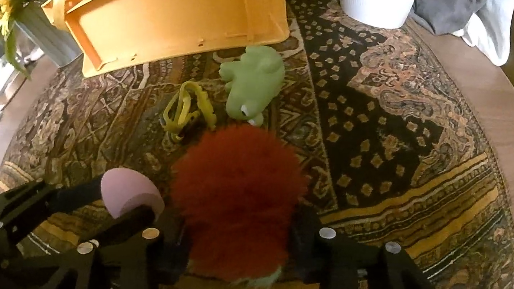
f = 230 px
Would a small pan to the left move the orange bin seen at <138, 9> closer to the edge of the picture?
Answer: no
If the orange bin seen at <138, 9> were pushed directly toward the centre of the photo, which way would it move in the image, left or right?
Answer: right
